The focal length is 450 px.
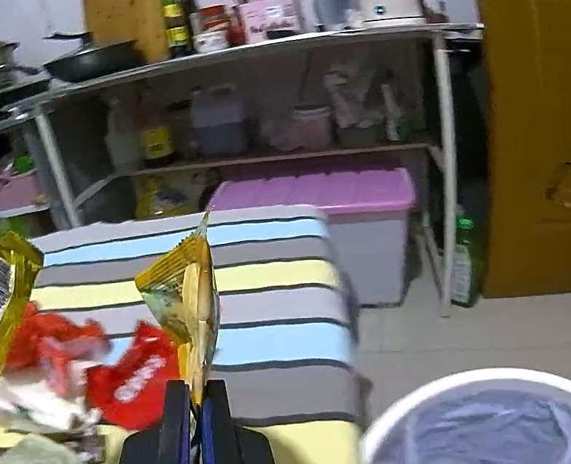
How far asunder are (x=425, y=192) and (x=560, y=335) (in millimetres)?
628

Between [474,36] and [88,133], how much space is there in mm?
1225

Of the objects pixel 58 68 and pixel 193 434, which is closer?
pixel 193 434

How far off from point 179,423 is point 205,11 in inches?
54.12

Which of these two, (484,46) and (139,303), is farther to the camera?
(484,46)

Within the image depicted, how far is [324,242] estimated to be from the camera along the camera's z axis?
484mm

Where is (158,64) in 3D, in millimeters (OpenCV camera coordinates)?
(-270, -386, 934)

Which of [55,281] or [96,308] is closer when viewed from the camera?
[96,308]

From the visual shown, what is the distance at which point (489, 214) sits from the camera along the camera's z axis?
108.7cm

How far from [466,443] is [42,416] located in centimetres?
34.8

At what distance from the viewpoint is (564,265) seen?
1.097 metres

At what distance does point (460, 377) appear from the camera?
331 mm

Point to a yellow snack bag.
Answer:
[189,303]

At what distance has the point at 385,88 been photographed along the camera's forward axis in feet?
3.872

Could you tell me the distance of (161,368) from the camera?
317 millimetres

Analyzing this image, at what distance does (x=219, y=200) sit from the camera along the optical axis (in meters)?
1.200

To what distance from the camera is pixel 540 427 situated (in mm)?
314

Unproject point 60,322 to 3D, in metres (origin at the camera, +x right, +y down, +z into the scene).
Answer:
(-0.172, 0.068, 0.308)
